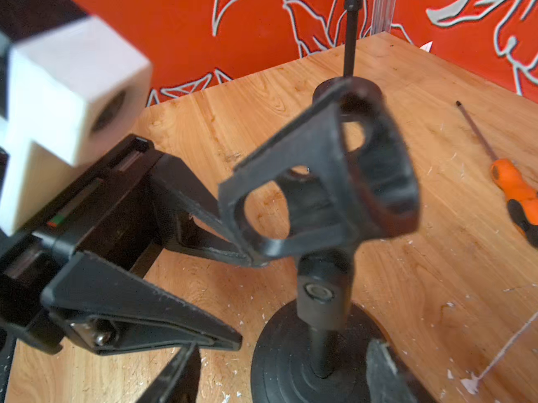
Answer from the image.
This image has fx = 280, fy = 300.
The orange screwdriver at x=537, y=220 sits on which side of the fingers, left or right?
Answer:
Right.
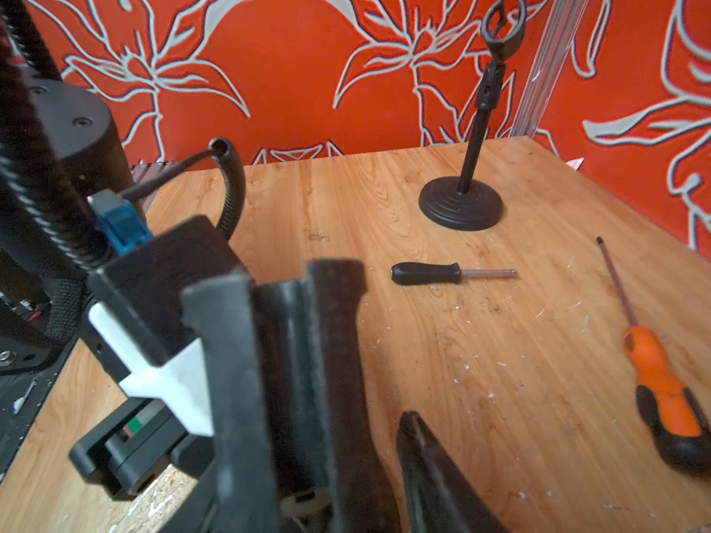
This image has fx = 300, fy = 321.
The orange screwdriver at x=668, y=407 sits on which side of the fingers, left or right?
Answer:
Right.
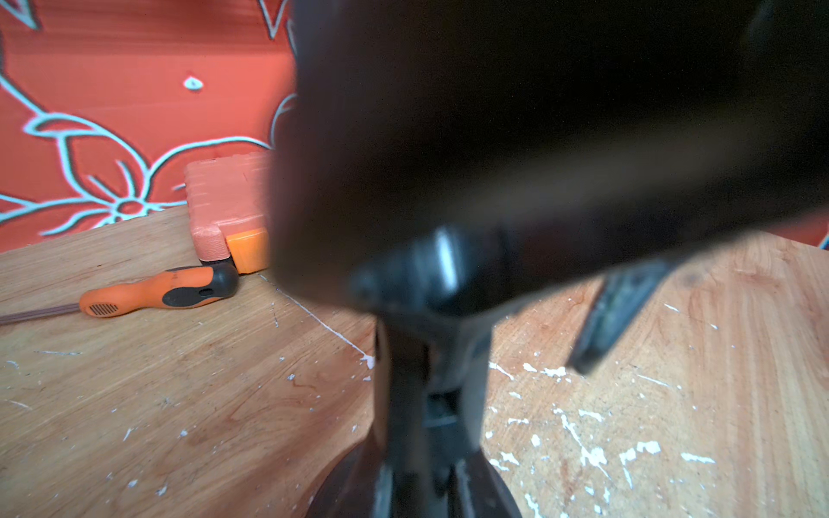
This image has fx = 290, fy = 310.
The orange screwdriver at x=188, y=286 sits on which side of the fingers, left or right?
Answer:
Left.
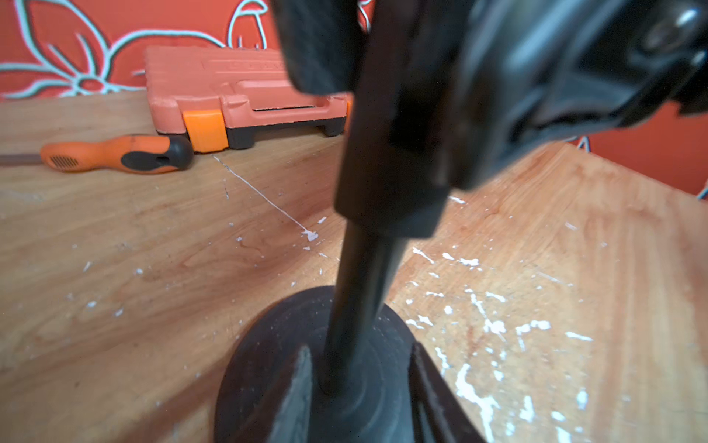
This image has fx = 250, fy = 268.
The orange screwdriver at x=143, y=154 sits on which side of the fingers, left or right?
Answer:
Left.
